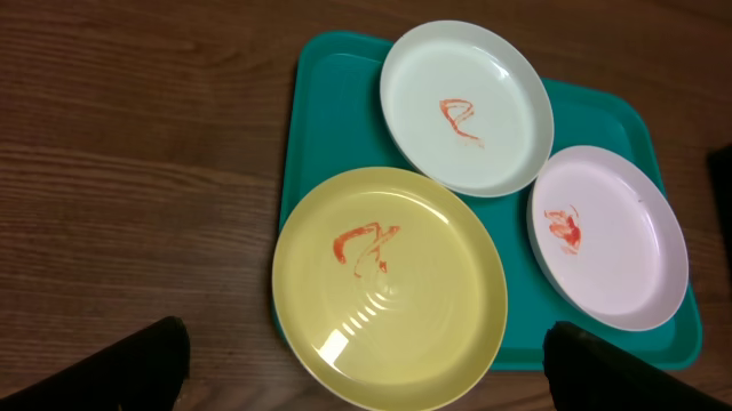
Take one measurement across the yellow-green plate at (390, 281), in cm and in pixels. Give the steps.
Actual size ≈ 18.2 cm
Edge pixels: (273, 288), (506, 288)
Apparent size = 506 − 273 = 233 px
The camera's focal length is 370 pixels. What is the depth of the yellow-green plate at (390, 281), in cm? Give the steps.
Depth = focal length × actual size ÷ apparent size = 370 × 18.2 ÷ 233 = 28.9 cm
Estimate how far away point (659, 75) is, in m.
0.509
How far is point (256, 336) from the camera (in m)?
0.267
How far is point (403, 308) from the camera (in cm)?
28.8
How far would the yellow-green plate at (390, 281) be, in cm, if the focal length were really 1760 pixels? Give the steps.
Depth = focal length × actual size ÷ apparent size = 1760 × 18.2 ÷ 233 = 137.5 cm
